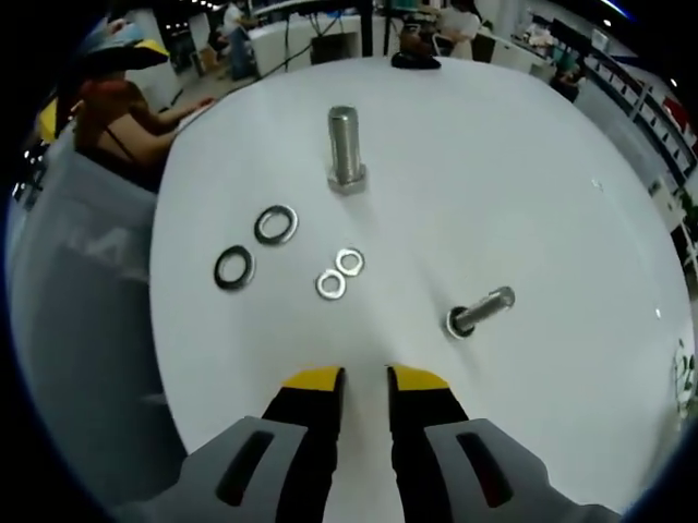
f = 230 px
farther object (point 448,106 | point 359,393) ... point 448,106
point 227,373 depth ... 123 millimeters
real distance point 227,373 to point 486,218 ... 225 millimeters
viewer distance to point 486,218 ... 166 millimeters
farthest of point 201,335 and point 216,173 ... point 216,173
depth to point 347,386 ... 121 millimeters
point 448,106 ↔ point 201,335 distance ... 379 millimeters
